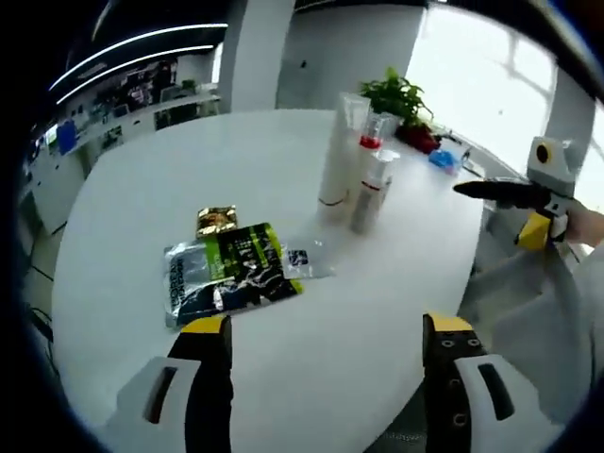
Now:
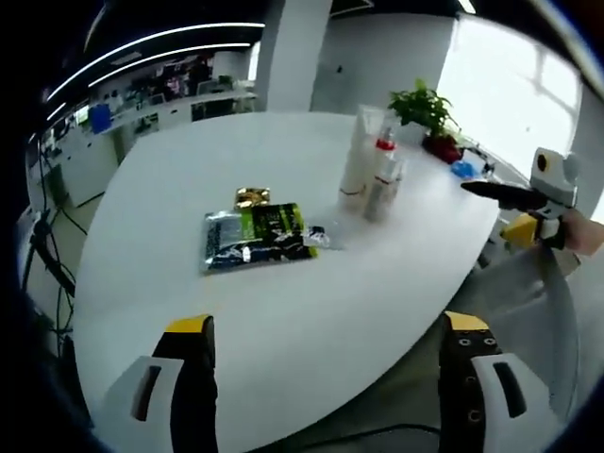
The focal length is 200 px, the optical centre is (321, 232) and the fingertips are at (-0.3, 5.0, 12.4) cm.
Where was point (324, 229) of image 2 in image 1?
[306, 253]
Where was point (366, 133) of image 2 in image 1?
[348, 129]
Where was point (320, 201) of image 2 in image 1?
[297, 216]
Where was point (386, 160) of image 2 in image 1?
[374, 162]
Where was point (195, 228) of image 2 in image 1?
[157, 269]
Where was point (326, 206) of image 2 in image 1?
[304, 220]
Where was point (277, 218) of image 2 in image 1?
[249, 245]
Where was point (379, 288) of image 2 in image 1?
[379, 318]
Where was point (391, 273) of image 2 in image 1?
[389, 296]
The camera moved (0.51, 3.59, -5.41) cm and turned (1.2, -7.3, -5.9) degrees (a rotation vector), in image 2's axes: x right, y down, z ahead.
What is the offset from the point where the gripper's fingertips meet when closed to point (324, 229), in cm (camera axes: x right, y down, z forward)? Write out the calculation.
Match in image 1: (306, 253)
Lens distortion: small
Without the rotation = (306, 253) rotated by (-1.2, 7.3, 5.9) degrees = (329, 257)
Parallax in y = 257 − 229 = 28 px
Pixels from centre = 257 − 232 = 25 px
Depth = (focal length × move down − pixels from centre × move ahead) ÷ parallax = (200 × 3.59 − 25 × (-5.41)) ÷ 28 = (718 − (-135.25)) ÷ 28 = 853.25 ÷ 28 = 30.5 cm
Right of the camera = (x − centre x) × depth ÷ focal length = (324 − 321) × 30.5 ÷ 200 = 0.5 cm
Down from the camera = (y − centre y) × depth ÷ focal length = (229 − 232) × 30.5 ÷ 200 = -0.5 cm
Offset = (right, down, depth) − fingertips = (0.5, -0.5, 30.5) − (-0.3, 5.0, 12.4) = (0.8, -5.5, 18.1) cm
Between the fingers? no
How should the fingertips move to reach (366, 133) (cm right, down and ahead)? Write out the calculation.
Match in image 1: (348, 129)
Lens distortion: too large to triangulate
Depth ≈ 26.6 cm
Right of the camera ≈ 6.8 cm
Down from the camera ≈ -14.7 cm
Offset = (right, down, depth) − fingertips = (6.8, -14.7, 26.6) − (-0.3, 5.0, 12.4) = (7.1, -19.7, 14.2) cm
Between the fingers? no
